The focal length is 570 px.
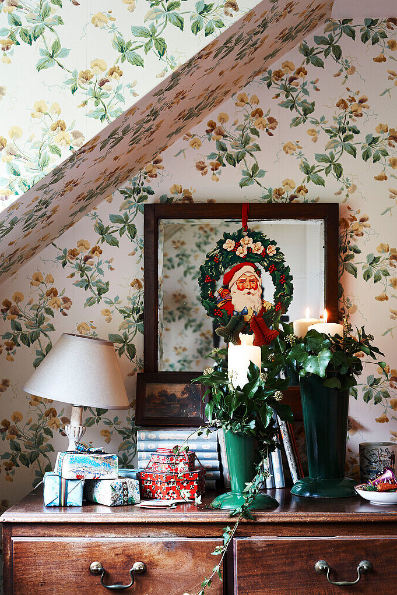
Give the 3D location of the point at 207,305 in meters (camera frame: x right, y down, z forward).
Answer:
(0.03, 0.03, 1.98)

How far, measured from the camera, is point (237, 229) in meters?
1.99

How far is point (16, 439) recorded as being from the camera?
6.47ft

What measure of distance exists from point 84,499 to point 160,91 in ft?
3.67

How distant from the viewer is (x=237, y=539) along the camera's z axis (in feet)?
4.70

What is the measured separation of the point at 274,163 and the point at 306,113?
22 centimetres

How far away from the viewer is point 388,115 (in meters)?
2.03

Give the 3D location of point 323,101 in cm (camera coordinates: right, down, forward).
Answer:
(44, -70, 204)

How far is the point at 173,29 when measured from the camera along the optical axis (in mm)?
1396

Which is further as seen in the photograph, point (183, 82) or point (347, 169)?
point (347, 169)

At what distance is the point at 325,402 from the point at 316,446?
0.13 m

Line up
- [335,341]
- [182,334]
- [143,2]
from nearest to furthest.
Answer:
[143,2]
[335,341]
[182,334]

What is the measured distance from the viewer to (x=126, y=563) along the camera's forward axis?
1.44m

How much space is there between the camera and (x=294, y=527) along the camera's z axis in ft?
4.73

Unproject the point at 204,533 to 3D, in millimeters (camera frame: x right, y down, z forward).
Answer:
(16, 599, 1444)

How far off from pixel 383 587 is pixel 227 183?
1.33 m

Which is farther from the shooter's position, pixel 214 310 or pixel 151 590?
pixel 214 310

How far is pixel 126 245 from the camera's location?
2.01 meters

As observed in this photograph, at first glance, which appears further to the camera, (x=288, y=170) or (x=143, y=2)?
(x=288, y=170)

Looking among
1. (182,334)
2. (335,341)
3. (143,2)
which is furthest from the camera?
(182,334)

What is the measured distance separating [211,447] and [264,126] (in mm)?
1121

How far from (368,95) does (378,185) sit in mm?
325

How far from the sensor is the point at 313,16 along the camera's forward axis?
1.92 metres
